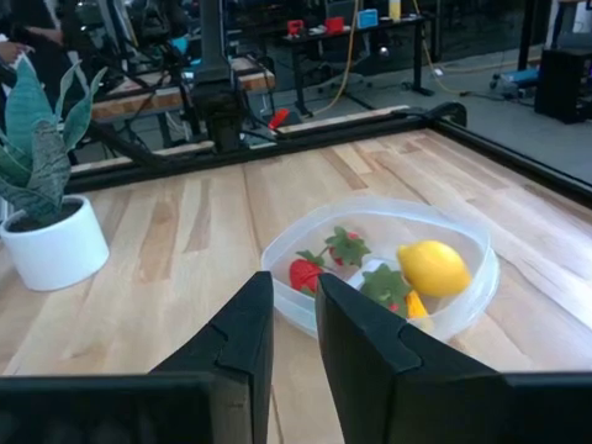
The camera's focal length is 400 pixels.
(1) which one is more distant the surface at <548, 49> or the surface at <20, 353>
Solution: surface at <548, 49>
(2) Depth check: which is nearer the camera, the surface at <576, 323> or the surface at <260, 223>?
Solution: surface at <576, 323>
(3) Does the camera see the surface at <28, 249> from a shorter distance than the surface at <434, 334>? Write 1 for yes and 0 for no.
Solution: 0
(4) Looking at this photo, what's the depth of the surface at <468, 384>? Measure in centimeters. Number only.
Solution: 4.5
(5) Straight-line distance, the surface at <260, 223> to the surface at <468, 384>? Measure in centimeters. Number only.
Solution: 46.0
